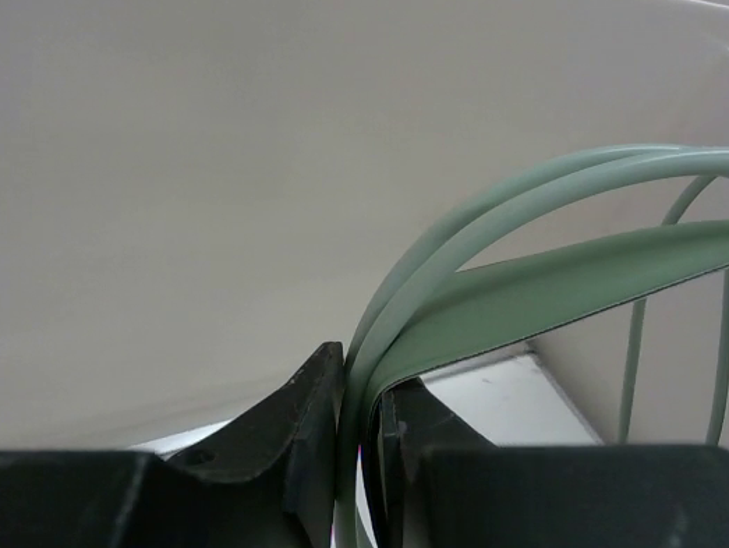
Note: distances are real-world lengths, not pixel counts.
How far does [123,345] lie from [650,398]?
2.326ft

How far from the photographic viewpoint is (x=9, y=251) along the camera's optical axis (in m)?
0.418

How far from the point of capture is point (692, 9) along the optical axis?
544 millimetres

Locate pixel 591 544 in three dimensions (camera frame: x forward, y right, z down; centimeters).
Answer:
(3.0, 1.3, 1.5)

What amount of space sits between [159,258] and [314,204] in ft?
0.472

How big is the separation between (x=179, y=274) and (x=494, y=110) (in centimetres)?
33.3

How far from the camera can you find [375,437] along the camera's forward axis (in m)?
0.114

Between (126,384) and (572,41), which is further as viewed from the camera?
(126,384)

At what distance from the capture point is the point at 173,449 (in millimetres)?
656

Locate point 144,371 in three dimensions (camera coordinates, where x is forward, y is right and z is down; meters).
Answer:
(0.584, -0.233, 0.104)

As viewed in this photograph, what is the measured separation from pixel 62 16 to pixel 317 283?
0.337 meters

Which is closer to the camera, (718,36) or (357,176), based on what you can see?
(357,176)

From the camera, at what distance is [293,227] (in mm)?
521

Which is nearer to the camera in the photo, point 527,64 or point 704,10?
point 527,64

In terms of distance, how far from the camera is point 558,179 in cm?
11.1

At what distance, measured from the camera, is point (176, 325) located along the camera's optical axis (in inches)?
21.71

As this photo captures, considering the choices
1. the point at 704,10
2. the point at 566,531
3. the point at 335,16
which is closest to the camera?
the point at 566,531

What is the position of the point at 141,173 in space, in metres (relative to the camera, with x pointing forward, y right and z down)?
(0.417, -0.166, -0.074)

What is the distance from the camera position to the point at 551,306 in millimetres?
105

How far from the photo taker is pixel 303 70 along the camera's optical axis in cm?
41.3

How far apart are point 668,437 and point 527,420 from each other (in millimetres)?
202

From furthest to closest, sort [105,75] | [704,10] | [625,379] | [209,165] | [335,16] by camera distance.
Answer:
1. [625,379]
2. [704,10]
3. [209,165]
4. [335,16]
5. [105,75]

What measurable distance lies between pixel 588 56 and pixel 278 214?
337 mm
